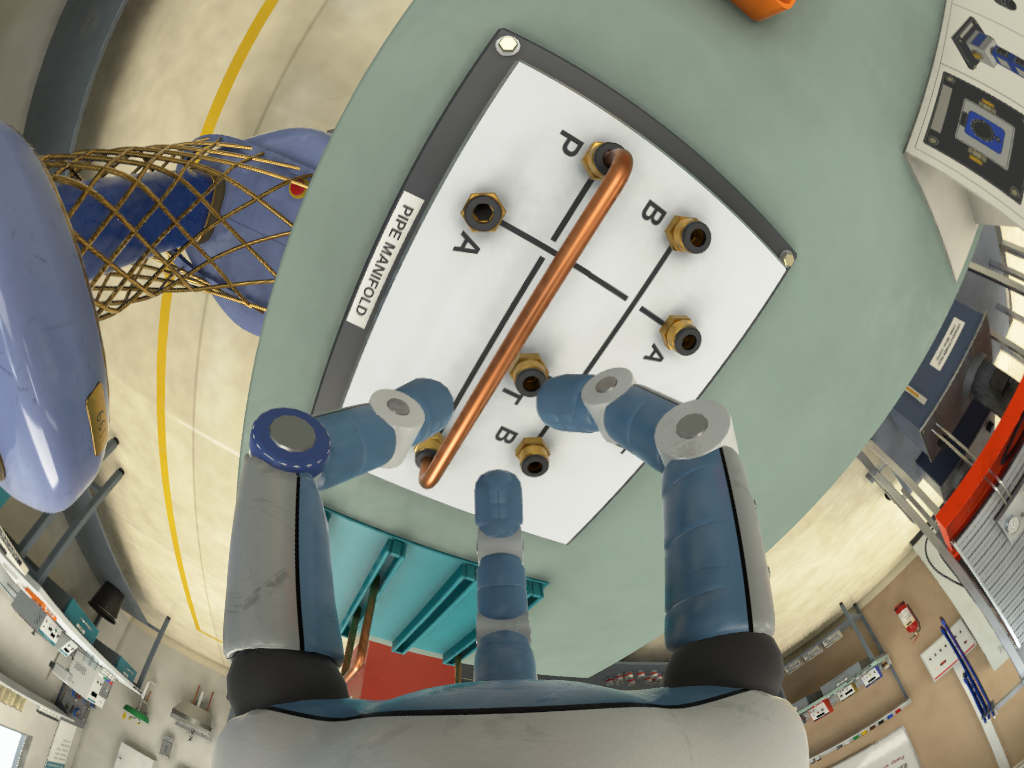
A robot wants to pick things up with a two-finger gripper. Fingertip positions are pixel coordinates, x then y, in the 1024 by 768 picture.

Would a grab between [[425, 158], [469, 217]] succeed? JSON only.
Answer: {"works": false, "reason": "finger_hits_object"}

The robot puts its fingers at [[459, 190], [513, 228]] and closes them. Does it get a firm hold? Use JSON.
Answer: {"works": true}

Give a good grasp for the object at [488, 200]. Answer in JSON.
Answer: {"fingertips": [[453, 265], [517, 159]]}

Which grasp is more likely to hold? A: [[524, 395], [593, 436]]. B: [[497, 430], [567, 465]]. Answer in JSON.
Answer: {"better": "B", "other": "misses"}

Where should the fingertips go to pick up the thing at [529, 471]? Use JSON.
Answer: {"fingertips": [[497, 456], [567, 445]]}

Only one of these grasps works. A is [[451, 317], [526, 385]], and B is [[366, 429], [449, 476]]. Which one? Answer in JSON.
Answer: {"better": "A", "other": "off_balance"}

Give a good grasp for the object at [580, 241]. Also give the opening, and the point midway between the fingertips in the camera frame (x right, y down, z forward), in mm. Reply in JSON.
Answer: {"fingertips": [[483, 300], [541, 329]], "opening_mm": 31, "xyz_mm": [0, -32, 178]}

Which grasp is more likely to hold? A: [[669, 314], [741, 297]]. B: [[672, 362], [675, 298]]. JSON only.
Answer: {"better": "B", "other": "finger_hits_object"}

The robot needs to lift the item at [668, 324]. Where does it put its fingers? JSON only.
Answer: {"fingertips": [[651, 360], [698, 302]]}

